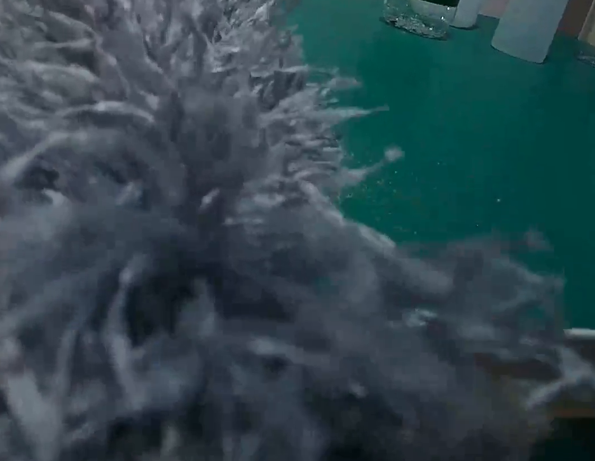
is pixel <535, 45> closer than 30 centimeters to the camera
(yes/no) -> No.
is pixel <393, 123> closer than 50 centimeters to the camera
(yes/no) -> Yes.
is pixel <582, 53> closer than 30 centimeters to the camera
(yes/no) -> No.
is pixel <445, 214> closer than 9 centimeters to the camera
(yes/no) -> No.
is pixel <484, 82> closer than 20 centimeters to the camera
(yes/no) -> No.
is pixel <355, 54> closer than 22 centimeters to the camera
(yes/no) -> No.
